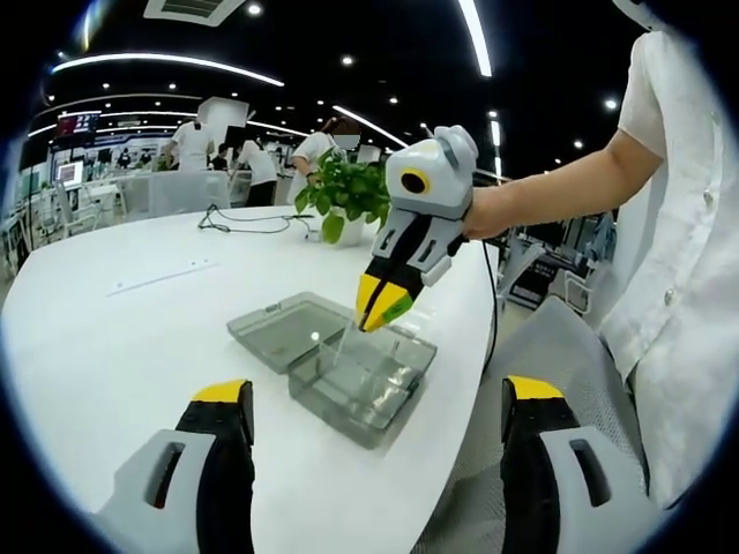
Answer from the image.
<question>Which is the closer of the two, point (276, 274) or point (457, 195)?</question>
<answer>point (457, 195)</answer>
<question>If I'm looking through this camera, how far away is point (560, 179)? Roughly is fine.</question>
<answer>about 223 millimetres</answer>
<question>how far away is point (390, 331) from the camera in this shot
Roughly is fine.</question>
<answer>about 331 millimetres</answer>
<question>Point (510, 307) is how far from point (390, 331)? Roughly is fine.</question>
<answer>about 2779 millimetres</answer>
<question>What distance separates point (371, 447) from point (333, 450)? Roughly is fine.</question>
<answer>about 38 millimetres</answer>
<question>Compare the depth of point (510, 307) and point (371, 447). Which is farther?</question>
<answer>point (510, 307)</answer>
